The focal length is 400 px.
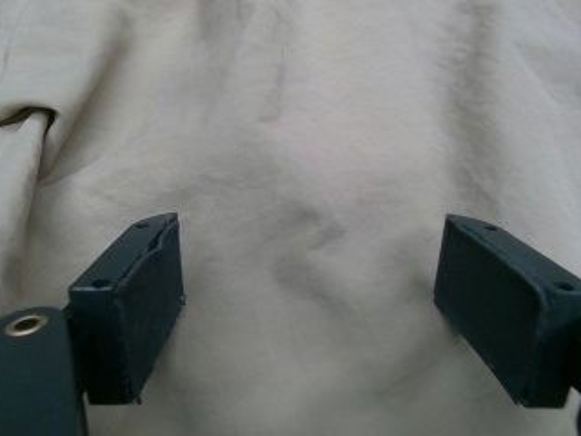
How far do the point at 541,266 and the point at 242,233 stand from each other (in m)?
0.080

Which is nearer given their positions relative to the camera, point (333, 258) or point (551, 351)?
point (551, 351)

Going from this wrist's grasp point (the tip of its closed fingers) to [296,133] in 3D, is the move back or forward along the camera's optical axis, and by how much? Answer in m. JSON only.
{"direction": "forward", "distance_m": 0.026}

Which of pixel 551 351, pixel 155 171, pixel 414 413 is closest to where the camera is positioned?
pixel 551 351

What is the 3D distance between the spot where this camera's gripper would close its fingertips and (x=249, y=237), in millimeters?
20

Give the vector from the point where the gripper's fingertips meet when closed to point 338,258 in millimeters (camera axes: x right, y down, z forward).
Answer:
(11, 5, 8)

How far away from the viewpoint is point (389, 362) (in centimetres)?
11.0

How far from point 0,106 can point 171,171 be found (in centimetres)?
6.7

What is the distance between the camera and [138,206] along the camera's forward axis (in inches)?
5.05

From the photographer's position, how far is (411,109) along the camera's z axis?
0.482 feet

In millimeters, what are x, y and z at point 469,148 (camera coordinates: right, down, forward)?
(62, -24, 139)

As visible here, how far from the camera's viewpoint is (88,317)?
0.218ft

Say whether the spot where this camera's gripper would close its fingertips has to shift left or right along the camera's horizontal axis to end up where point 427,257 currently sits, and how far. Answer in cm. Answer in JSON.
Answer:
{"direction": "right", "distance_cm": 3.7}

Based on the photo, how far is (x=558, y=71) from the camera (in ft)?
0.509

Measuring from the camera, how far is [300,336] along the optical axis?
112mm

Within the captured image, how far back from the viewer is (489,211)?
0.130 meters

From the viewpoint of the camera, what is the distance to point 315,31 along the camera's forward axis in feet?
0.527

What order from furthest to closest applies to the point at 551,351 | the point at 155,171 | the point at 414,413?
the point at 155,171
the point at 414,413
the point at 551,351

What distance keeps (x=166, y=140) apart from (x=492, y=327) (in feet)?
0.373

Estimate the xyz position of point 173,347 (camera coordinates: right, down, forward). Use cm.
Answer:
(-3.1, 3.5, 10.3)

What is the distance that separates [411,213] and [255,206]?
0.166 ft

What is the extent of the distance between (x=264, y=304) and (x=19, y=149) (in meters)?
0.098

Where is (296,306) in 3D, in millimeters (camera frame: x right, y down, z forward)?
(2, 26, 116)

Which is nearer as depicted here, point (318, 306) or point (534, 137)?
point (318, 306)

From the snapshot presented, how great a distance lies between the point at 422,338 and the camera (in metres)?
0.105

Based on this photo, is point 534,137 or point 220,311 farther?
point 534,137
